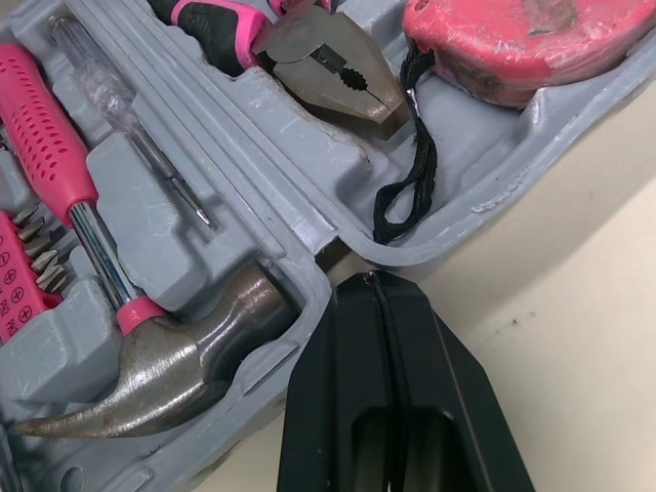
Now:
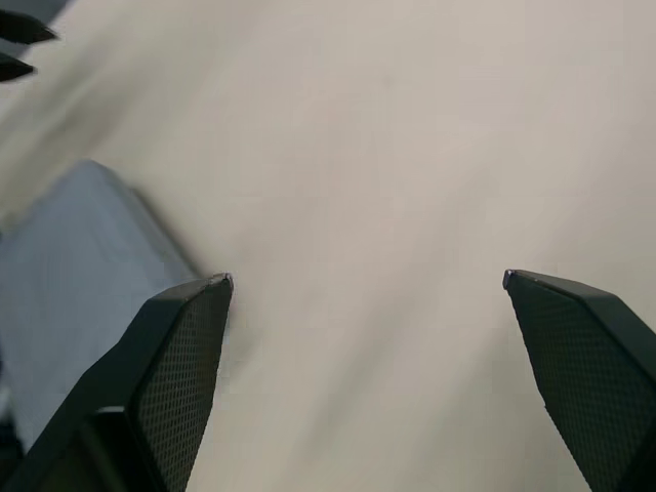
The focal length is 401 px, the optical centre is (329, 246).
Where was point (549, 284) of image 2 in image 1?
on the gripper
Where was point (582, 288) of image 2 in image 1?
on the gripper
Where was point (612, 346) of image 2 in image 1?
on the gripper
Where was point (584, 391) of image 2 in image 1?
on the gripper
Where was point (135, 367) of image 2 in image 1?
on the gripper
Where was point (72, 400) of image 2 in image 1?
on the gripper
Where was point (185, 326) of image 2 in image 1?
on the gripper
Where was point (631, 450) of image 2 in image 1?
on the gripper
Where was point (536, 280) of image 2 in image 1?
on the gripper
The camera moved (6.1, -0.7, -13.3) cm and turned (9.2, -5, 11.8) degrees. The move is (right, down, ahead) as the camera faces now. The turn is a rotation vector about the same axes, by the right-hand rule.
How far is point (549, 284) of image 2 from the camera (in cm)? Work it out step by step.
Match in image 1: it moves with the camera, so can't triangulate
Estimated depth ≈ 8.3 cm
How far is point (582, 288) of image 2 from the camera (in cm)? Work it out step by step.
Match in image 1: it moves with the camera, so can't triangulate
Estimated depth ≈ 7.8 cm
